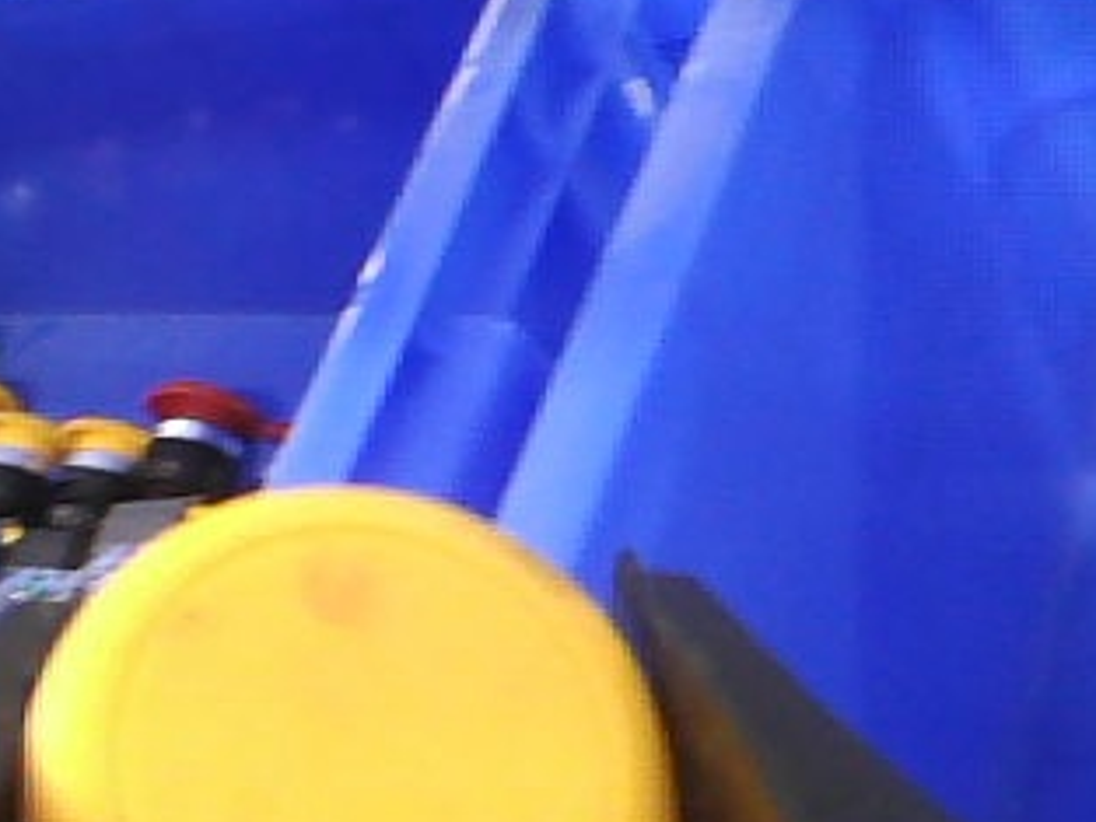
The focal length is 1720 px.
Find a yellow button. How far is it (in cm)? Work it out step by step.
Position in the image: (348, 771)
Opposite edges: (26, 806), (670, 806)
Apparent span = 670 - 26 = 644 px
True span ~ 3.5 cm
Depth = focal length * true span / apparent span = 1720 * 3.5 / 644 = 9.3 cm
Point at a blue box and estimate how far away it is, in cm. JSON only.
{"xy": [131, 134], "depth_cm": 52.3}
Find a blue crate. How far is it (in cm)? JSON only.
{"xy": [1010, 344], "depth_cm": 36.0}
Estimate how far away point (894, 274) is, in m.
0.32
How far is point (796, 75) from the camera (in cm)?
29.3
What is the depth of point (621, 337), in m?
0.26
